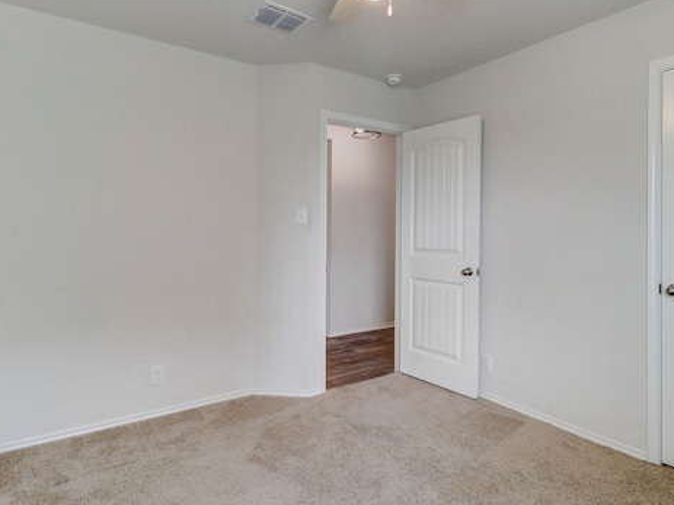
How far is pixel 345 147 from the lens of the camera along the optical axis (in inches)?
205

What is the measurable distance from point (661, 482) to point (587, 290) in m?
0.98

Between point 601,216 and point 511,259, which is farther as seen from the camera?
point 511,259

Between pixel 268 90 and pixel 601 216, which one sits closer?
pixel 601 216

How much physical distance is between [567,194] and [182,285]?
97.3 inches

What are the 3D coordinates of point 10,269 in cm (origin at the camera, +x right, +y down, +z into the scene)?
(-171, 9, 254)

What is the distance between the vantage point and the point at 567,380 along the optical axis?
8.32ft

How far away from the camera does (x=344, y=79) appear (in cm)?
329

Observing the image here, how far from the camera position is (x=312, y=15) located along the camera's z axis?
243 centimetres

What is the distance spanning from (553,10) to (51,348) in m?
3.30

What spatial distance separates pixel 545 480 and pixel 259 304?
6.88ft

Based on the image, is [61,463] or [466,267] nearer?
[61,463]

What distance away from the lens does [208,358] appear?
3.14 metres

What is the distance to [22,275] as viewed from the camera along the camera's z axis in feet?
8.43

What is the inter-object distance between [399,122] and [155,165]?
186 centimetres

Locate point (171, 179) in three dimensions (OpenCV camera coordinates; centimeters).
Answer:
(-104, -47, 296)

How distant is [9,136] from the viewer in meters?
2.52

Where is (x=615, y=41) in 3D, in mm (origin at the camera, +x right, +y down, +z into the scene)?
(1505, -1142, 2249)

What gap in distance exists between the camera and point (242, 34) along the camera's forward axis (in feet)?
8.93

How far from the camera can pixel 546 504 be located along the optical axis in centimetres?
185

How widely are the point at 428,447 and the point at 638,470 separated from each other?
1031 mm
